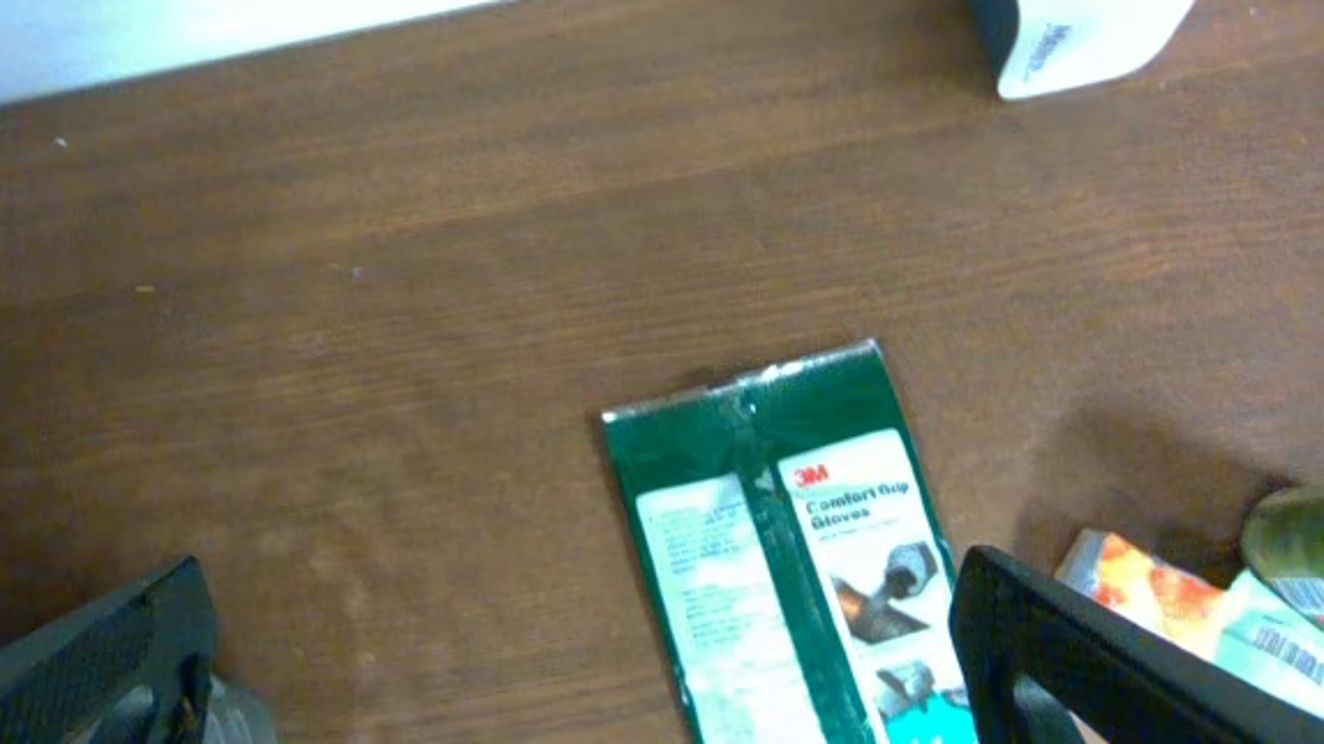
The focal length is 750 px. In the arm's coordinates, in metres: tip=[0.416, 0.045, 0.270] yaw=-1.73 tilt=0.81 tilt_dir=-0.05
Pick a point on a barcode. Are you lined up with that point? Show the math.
Barcode: pixel (1269, 641)
Going straight down, the gripper lands at: (646, 603)
Gap right in the picture ≈ 0.254 m
Gap up in the picture ≈ -0.013 m
Picture right, in the arm's axes = (cos(yaw), sin(yaw)) = (cos(-1.73), sin(-1.73)) = (-0.159, -0.987)
Picture up, in the arm's axes = (-sin(yaw), cos(yaw)) = (0.987, -0.159)
Move = gap right * picture right + gap up * picture up = 0.254 * (-0.159, -0.987) + (-0.013) * (0.987, -0.159) = (-0.053, -0.249) m
Goal = tip + move = (0.416, 0.045) + (-0.053, -0.249) = (0.363, -0.204) m
Distance to move = sqrt((-0.053)^2 + (-0.249)^2) = 0.255 m
Lined up (within 0.02 m)? 0.255 >= 0.02, so no
